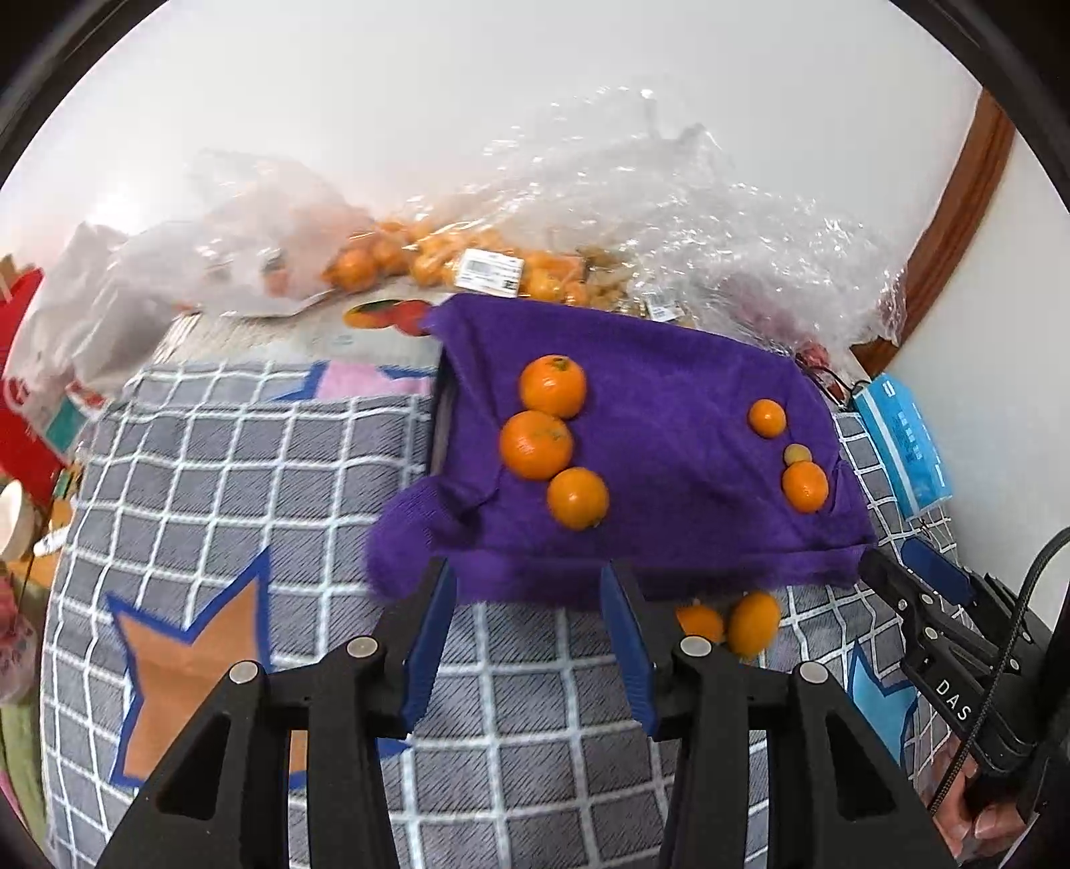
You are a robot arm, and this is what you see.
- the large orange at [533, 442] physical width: 4 cm
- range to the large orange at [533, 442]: 23 cm
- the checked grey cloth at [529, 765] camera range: 16 cm
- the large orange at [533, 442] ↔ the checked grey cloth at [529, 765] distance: 17 cm
